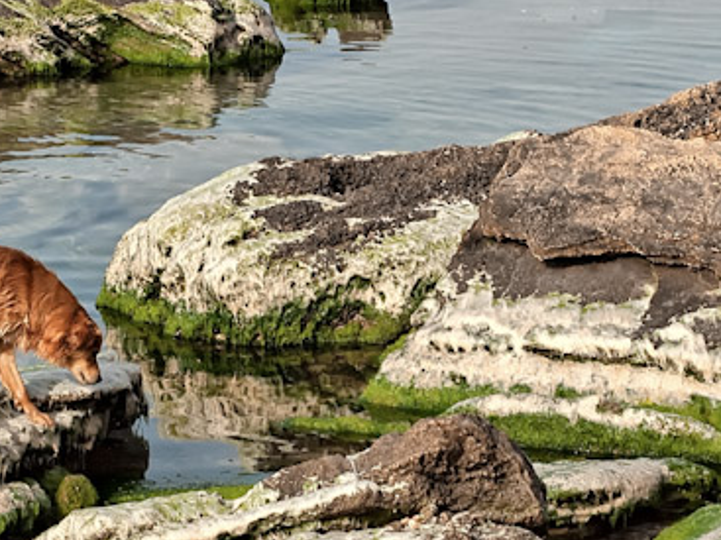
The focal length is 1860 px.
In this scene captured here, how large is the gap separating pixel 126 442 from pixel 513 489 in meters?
3.96

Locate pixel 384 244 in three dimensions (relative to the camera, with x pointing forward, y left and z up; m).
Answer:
(17.43, -0.22, 0.24)

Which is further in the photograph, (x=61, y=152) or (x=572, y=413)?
(x=61, y=152)

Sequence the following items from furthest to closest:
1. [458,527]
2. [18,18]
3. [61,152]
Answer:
1. [18,18]
2. [61,152]
3. [458,527]

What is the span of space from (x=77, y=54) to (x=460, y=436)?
18.3 meters

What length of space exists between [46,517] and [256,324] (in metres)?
4.57

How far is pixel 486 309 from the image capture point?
15.9 meters

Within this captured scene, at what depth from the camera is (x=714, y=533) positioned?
12.3 metres

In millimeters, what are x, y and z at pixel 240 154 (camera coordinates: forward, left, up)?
(23944, 1538, 1486)

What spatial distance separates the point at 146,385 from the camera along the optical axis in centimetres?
1667

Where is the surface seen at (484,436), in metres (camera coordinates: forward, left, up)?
(12.49, -0.83, -1.12)

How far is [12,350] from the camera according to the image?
551 inches

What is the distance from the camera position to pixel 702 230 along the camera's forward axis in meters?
15.6

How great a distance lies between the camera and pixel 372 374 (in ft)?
55.2

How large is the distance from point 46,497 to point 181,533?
1.81 m

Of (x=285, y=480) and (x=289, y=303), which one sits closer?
(x=285, y=480)

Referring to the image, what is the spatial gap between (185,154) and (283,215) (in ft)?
21.4

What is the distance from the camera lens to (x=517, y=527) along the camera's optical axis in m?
12.1

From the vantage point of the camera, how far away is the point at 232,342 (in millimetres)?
17608

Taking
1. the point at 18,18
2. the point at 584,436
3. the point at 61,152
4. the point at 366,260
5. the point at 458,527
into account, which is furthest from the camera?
the point at 18,18

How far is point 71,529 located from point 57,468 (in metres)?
2.01

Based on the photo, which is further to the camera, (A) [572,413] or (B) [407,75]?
(B) [407,75]

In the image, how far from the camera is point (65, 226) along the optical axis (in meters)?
20.8
